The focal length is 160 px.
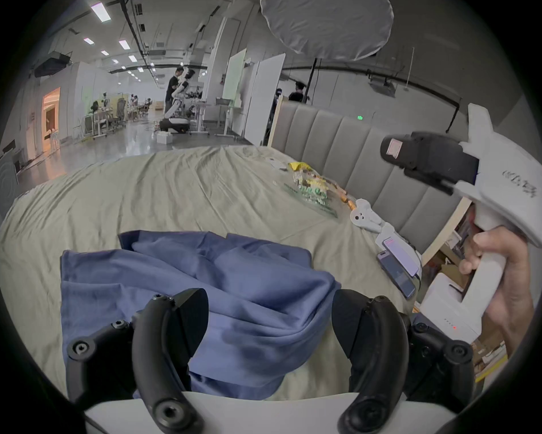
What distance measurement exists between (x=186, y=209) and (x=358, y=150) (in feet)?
2.352

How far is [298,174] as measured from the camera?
2.048 feet

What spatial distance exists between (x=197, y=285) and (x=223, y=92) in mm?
4663

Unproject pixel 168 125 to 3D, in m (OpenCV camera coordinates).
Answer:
(-2.203, -1.977, 2.694)

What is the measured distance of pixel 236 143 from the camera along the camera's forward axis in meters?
3.043

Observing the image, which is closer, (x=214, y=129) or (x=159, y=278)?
(x=159, y=278)

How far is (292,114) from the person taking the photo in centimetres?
87.2

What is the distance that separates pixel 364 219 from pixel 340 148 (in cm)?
39.2

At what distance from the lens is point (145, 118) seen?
13.080ft

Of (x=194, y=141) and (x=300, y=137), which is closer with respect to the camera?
(x=300, y=137)

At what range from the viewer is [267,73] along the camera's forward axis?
211.9cm

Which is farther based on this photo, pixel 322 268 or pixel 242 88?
pixel 242 88

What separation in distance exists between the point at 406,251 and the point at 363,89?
7596mm

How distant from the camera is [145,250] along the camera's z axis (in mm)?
235

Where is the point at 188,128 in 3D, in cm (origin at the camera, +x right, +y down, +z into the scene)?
(-187.5, -201.9, 303.9)

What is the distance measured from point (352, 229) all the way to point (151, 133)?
174.20 inches

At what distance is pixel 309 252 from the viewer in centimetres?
33.8

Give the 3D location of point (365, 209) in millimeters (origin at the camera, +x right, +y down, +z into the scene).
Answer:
(335, -27, 514)

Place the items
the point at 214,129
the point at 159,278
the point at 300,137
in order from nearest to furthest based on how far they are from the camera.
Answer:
the point at 159,278 < the point at 300,137 < the point at 214,129

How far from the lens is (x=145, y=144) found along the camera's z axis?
7.309ft

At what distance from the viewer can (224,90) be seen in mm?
3245

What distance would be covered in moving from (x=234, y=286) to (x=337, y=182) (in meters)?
0.713

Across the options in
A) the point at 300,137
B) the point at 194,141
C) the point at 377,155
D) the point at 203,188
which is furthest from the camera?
the point at 194,141
